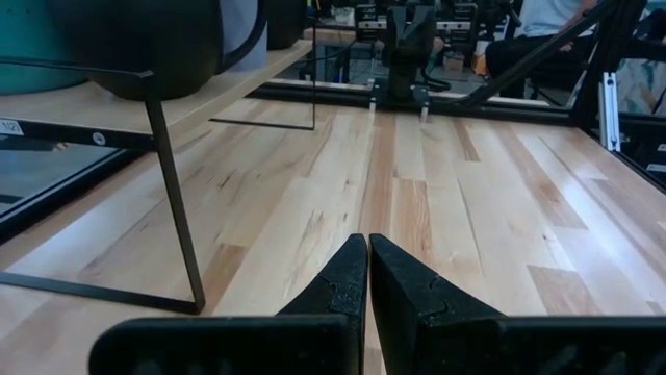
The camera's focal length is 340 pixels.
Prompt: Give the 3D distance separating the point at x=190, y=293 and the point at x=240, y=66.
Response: roughly 20.7 centimeters

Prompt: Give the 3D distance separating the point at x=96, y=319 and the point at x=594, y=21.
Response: roughly 79.9 centimeters

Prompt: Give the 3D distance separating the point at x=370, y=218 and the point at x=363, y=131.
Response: roughly 25.9 centimeters

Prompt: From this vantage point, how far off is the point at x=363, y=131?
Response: roughly 59.5 centimeters

